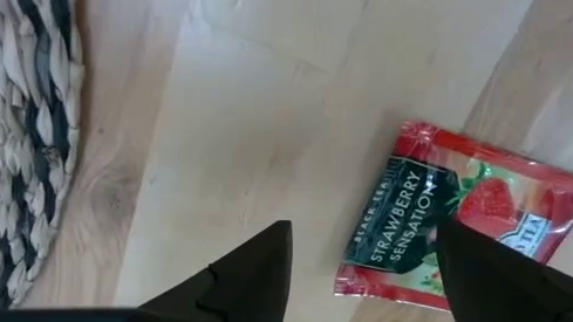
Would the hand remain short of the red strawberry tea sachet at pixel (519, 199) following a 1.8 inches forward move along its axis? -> nope
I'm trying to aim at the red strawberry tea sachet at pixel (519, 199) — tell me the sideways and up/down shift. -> right: 2.1 inches / up: 0.1 inches
